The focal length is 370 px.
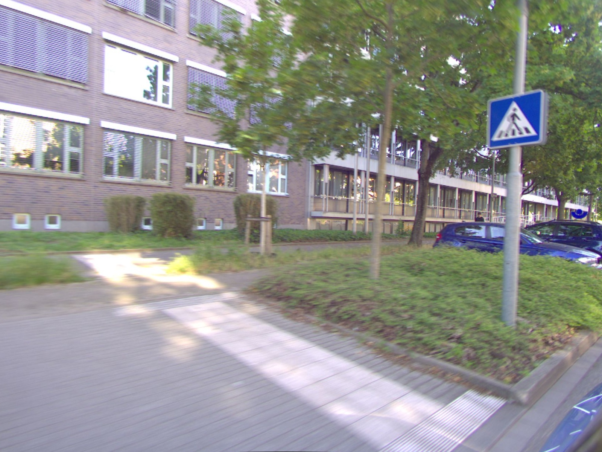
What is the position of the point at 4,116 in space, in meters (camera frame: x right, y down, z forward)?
(-10.86, -3.83, 13.21)

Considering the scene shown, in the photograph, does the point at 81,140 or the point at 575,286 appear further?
the point at 81,140

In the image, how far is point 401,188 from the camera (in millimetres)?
31702

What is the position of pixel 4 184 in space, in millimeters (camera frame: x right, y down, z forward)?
(-10769, -1456, 13109)

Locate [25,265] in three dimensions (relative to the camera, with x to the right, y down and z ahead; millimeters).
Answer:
(-4644, 643, 6120)

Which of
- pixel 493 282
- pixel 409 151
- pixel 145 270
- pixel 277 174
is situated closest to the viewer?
pixel 493 282

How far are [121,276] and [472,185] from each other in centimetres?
3765

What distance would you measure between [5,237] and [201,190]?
9139 millimetres

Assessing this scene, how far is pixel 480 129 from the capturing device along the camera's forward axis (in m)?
20.1

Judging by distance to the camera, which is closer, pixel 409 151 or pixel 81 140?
pixel 81 140

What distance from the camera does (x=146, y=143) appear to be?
16.8m

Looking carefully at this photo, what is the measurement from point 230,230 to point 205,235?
11.7 ft

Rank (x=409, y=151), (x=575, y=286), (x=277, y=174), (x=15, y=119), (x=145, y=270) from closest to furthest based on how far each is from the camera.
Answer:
(x=575, y=286) < (x=145, y=270) < (x=15, y=119) < (x=277, y=174) < (x=409, y=151)

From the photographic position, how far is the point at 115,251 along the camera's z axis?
1016cm

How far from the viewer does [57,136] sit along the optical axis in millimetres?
14377

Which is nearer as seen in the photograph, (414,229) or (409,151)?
(414,229)

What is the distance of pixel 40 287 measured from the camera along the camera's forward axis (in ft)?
19.2

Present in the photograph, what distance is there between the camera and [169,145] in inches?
687

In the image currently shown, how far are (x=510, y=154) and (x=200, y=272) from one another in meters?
20.5

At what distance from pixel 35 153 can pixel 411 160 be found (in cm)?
2730

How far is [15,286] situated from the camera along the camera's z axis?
225 inches

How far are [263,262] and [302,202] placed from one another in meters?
14.3

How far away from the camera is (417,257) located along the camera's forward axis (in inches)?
343
